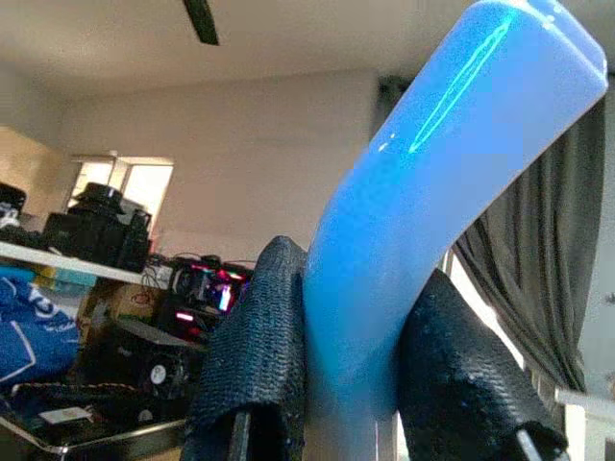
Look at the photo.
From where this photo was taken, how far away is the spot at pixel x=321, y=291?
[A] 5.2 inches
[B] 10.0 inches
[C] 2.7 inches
[C]
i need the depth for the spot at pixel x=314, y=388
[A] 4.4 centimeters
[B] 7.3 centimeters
[B]
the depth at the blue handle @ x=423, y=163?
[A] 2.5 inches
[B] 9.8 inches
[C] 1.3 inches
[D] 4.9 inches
[A]
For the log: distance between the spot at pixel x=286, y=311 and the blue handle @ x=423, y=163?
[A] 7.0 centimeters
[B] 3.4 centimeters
[B]
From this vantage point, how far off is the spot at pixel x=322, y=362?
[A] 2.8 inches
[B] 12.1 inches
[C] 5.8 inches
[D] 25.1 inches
[A]
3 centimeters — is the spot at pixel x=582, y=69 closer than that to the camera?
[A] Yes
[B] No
[B]
